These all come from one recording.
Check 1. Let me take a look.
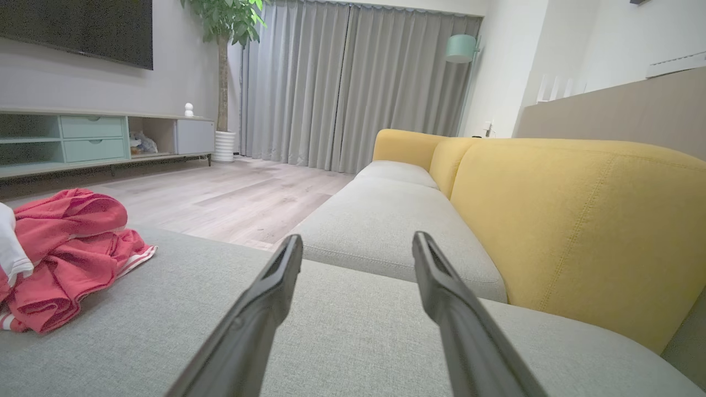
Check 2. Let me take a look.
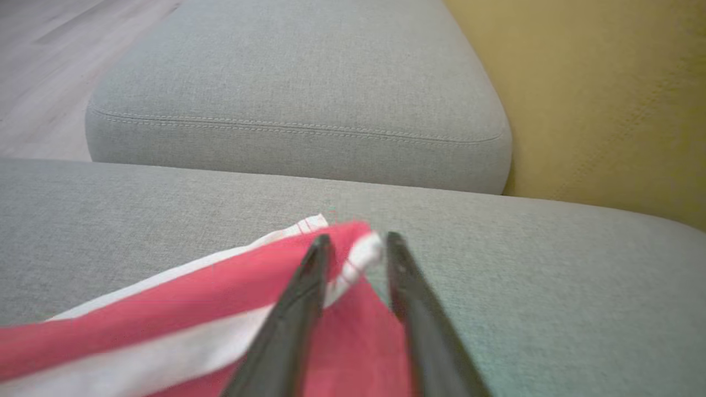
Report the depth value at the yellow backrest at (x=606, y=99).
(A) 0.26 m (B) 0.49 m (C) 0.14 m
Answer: A
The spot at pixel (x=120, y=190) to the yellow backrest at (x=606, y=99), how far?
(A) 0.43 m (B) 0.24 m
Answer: A
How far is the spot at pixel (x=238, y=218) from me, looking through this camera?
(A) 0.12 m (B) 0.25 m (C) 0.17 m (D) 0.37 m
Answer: C
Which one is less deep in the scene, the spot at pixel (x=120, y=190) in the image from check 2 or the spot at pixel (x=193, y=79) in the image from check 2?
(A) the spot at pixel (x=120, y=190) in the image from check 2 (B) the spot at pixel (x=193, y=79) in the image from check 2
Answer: A
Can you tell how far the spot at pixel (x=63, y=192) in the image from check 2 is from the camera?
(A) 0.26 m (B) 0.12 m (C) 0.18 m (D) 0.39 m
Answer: C
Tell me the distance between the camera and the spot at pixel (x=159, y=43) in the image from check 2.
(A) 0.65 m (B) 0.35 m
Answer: B
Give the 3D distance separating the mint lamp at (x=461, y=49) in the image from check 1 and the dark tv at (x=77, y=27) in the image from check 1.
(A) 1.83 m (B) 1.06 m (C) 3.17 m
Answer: C
